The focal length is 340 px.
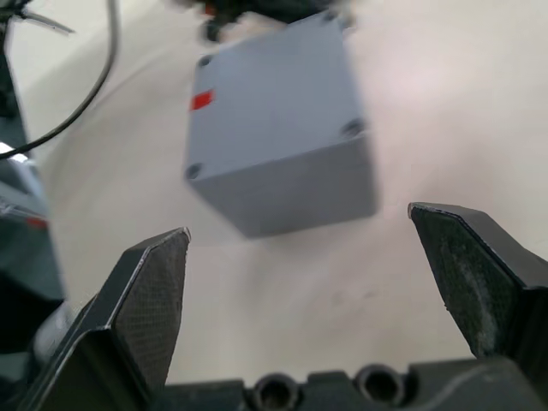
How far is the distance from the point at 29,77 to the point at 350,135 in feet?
1.161

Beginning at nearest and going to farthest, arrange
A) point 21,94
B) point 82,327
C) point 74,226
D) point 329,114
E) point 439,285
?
point 82,327 < point 439,285 < point 329,114 < point 74,226 < point 21,94

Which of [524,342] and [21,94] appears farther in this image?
[21,94]

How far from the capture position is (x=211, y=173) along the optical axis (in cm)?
13.0

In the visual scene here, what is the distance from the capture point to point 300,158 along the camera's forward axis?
122 mm

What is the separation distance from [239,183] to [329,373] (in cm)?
8.8

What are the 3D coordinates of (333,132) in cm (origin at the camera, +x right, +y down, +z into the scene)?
(2.1, -2.5, 11.8)

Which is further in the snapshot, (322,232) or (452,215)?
(322,232)

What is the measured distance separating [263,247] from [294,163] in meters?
0.053

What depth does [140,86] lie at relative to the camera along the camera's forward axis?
0.262 metres

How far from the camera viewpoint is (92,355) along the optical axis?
60mm

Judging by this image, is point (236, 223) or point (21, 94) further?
point (21, 94)

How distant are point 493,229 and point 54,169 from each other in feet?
0.892

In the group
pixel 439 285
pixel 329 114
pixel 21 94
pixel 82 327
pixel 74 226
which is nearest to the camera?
pixel 82 327

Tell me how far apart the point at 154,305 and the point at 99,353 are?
1.6cm

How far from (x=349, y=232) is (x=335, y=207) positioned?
0.045ft

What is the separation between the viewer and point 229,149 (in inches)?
5.29

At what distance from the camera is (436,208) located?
9.0 centimetres

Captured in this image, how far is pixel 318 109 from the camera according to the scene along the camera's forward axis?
0.127 meters

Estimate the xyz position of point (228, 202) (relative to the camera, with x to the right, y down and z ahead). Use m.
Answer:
(-0.020, 0.000, 0.146)

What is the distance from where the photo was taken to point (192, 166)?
136 mm

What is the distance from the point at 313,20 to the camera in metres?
0.158

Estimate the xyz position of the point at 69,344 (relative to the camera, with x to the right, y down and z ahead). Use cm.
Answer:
(-3.5, 2.5, 5.8)
